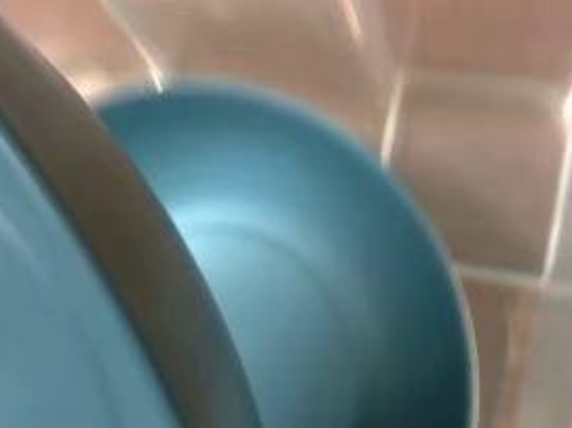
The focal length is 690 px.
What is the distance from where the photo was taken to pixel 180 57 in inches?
12.43

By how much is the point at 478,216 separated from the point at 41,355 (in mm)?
192

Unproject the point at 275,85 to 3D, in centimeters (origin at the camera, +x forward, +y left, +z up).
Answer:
(30.0, 0.4, 5.5)

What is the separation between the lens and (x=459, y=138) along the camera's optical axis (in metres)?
0.273

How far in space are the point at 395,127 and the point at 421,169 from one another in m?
0.021

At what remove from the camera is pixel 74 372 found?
11.3cm

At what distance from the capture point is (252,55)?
30.6cm

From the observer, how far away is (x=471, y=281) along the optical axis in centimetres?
26.2

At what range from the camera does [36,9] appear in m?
0.342

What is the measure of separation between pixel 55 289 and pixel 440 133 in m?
0.197

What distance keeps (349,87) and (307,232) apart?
0.242ft

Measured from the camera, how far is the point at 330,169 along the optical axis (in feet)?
0.770

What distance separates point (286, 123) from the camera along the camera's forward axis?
23.6 centimetres

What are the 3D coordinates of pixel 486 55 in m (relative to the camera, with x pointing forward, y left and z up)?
(0.278, -0.080, 0.063)

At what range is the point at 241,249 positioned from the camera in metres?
0.261

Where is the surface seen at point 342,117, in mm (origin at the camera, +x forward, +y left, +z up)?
(289, -24, 40)
